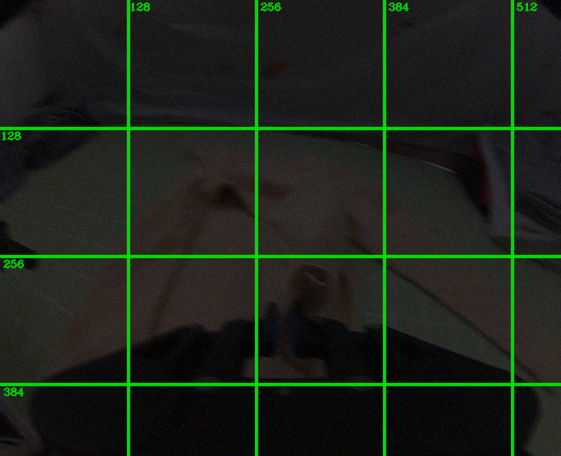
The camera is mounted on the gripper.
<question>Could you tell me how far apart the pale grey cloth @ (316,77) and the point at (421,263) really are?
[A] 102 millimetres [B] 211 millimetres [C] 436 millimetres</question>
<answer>C</answer>
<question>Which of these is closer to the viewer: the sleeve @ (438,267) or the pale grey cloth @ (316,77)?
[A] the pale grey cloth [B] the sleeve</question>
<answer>B</answer>
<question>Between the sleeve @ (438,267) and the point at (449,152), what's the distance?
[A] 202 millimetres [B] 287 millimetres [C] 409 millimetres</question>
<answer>C</answer>
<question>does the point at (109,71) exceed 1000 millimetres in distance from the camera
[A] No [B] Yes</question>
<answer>A</answer>
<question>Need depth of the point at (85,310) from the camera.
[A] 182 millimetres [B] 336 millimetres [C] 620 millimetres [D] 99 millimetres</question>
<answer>A</answer>
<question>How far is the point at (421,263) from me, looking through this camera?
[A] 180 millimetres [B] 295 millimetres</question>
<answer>B</answer>
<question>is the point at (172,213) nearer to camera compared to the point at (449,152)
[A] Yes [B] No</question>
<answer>A</answer>
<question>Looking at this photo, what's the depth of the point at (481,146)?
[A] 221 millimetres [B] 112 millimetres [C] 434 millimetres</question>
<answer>C</answer>
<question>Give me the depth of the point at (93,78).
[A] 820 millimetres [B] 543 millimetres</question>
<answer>B</answer>
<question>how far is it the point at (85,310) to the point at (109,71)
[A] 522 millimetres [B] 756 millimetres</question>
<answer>B</answer>
